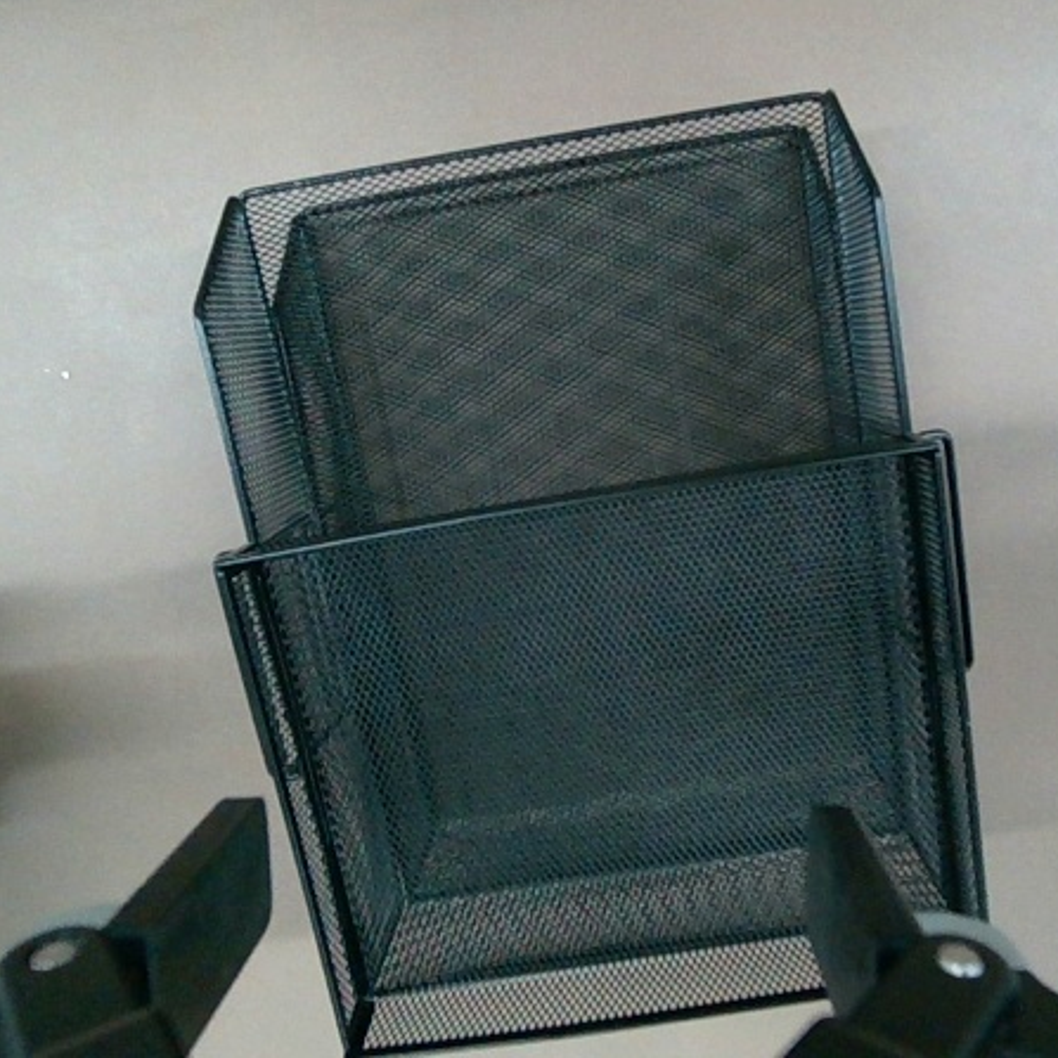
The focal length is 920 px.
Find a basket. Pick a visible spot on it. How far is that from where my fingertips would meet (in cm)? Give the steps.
Where the fingertips would meet: at (546, 827), depth ≈ 16.4 cm
Basket: at (557, 725), depth ≈ 47.1 cm
Forward = object depth − fingertip depth = 47.1 − 16.4 = 30.7 cm
Right of the fingertips ≈ -1.5 cm
Down from the fingertips ≈ 5.9 cm
Distance = √(forward² + right² + down²) = √(30.7² + (-1.5)² + 5.9²) = 31.3 cm
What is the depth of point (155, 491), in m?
0.46
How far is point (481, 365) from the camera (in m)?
0.45
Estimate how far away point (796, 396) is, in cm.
44.8
